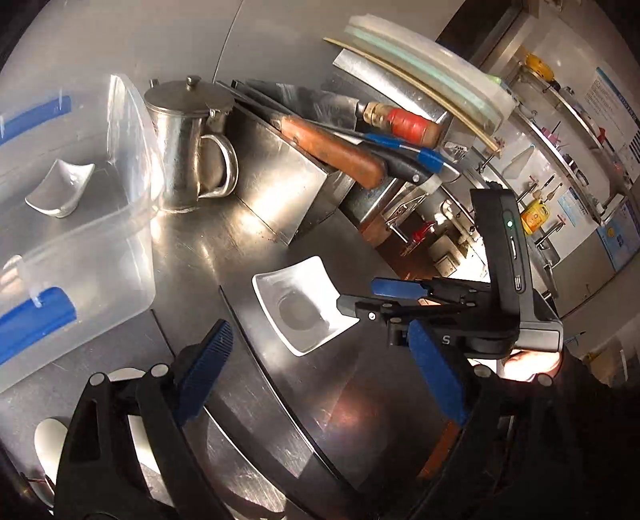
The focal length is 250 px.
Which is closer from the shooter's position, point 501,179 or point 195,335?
point 195,335

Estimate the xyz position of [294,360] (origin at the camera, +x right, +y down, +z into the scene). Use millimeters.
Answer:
(-24, 98, 217)

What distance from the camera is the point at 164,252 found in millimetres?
219

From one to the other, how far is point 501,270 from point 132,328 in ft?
0.923

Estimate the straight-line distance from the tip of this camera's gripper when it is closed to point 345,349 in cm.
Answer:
13.7

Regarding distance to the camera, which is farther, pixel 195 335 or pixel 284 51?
pixel 284 51

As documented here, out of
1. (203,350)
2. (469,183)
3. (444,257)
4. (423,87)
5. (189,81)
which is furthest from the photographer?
(444,257)

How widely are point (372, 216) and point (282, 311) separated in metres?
0.257

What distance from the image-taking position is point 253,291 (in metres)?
0.244

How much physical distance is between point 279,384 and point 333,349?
0.230ft

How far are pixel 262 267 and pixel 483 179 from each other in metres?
2.068

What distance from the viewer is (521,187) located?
1582mm

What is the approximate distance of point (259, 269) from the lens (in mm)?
263

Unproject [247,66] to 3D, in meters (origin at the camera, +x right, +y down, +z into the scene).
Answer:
(-0.127, -0.333, 0.322)

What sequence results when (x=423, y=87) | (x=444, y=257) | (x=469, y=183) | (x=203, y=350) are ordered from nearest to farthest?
(x=203, y=350) < (x=423, y=87) < (x=469, y=183) < (x=444, y=257)

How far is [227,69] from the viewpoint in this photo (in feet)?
0.996

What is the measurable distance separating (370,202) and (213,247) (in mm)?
275

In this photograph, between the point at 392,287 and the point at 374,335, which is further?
the point at 374,335

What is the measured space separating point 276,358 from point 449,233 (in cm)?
207.2

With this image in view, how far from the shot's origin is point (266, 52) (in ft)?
1.045

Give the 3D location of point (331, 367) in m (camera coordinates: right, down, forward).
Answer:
(0.012, 0.111, 0.229)

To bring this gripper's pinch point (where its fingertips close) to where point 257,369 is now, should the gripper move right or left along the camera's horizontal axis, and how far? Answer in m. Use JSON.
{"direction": "left", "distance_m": 0.055}

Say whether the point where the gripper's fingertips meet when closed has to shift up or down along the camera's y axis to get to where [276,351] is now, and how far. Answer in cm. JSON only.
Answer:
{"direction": "down", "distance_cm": 5.4}

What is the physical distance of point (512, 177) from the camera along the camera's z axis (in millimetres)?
1607

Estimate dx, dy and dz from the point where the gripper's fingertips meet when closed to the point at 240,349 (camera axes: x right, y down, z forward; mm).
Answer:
(-71, 48, 70)

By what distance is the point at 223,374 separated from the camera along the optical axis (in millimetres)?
179

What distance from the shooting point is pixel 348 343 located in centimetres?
25.5
